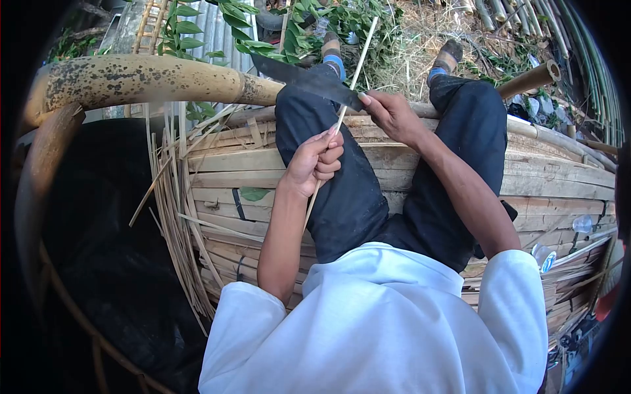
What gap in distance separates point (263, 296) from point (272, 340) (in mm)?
103

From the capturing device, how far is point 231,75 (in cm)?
33.8

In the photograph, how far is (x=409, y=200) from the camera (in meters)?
0.384

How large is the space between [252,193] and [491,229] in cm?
57.6

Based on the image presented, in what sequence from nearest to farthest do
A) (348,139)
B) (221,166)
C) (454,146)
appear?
(454,146)
(348,139)
(221,166)

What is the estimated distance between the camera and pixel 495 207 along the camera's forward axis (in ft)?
0.695

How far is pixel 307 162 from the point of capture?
306mm

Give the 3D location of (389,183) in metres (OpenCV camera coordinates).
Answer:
(0.146, -0.023, 0.425)

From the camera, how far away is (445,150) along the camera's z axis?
275 mm

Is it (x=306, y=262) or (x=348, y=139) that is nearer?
(x=348, y=139)

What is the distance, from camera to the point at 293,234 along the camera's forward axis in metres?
0.352

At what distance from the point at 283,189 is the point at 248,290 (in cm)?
18.2

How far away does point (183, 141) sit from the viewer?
0.594 meters

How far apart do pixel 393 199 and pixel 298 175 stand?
0.250 m

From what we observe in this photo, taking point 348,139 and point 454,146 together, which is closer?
point 454,146

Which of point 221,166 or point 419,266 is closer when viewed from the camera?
point 419,266

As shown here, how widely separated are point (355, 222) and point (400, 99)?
231 mm

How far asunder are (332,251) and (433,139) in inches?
11.06

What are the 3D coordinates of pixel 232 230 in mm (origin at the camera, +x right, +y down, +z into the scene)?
(-309, 127, 632)

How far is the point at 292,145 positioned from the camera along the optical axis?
36.9cm

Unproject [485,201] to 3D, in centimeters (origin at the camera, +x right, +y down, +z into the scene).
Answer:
(23.5, 1.2, 22.1)

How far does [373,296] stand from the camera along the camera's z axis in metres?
0.275

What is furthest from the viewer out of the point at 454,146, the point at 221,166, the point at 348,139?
the point at 221,166
